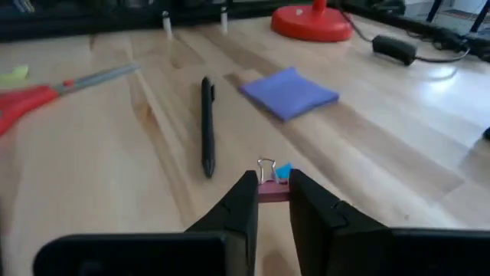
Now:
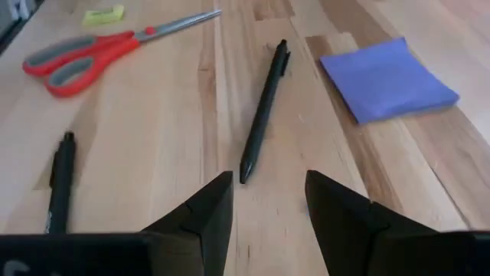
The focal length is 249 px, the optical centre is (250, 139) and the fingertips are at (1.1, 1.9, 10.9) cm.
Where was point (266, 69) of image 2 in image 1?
[198, 99]
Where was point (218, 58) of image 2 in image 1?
[150, 97]
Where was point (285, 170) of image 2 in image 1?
[241, 160]
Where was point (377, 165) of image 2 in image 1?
[309, 143]
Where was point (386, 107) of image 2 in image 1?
[298, 107]
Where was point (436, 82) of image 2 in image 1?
[323, 88]
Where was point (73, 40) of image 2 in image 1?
out of view
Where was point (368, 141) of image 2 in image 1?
[296, 130]
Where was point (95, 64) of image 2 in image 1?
[5, 116]
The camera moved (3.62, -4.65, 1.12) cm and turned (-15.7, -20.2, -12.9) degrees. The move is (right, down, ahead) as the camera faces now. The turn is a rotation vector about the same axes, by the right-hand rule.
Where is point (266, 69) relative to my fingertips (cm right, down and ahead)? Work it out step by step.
Same point in image 1: (198, 99)
Lens distortion: small
With the camera's turn undone = (198, 99) rotated by (15.7, 20.2, 12.9) degrees = (305, 23)
Parallax in y = 23 − 69 = -46 px
Pixels from centre = 23 − 139 = -116 px
Depth = (focal length × move down − pixels from centre × move ahead) ÷ parallax = (249 × (-4.65) − (-116) × 1.12) ÷ (-46) = (-1157.85 − (-129.92)) ÷ (-46) = -1027.93 ÷ (-46) = 22.3 cm
Right of the camera = (x − centre x) × depth ÷ focal length = (266 − 250) × 22.3 ÷ 249 = 1.4 cm
Down from the camera = (y − centre y) × depth ÷ focal length = (69 − 139) × 22.3 ÷ 249 = -6.3 cm
From the fingertips = (right, down, depth) − fingertips = (1.4, -6.3, 22.3) − (1.1, 1.9, 10.9) = (0.3, -8.2, 11.4) cm
Between the fingers? no
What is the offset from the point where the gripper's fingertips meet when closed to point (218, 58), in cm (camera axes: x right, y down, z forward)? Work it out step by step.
Same point in image 1: (150, 97)
Lens distortion: small
With the camera's turn undone = (150, 97) rotated by (15.7, 20.2, 12.9) degrees = (258, 14)
Parallax in y = 14 − 58 = -44 px
Pixels from centre = 14 − 139 = -125 px
Depth = (focal length × move down − pixels from centre × move ahead) ÷ parallax = (249 × (-4.65) − (-125) × 1.12) ÷ (-44) = (-1157.85 − (-140)) ÷ (-44) = -1017.85 ÷ (-44) = 23.1 cm
Right of the camera = (x − centre x) × depth ÷ focal length = (218 − 250) × 23.1 ÷ 249 = -3.0 cm
Down from the camera = (y − centre y) × depth ÷ focal length = (58 − 139) × 23.1 ÷ 249 = -7.5 cm
From the fingertips = (right, down, depth) − fingertips = (-3.0, -7.5, 23.1) − (1.1, 1.9, 10.9) = (-4.1, -9.4, 12.2) cm
Between the fingers? no
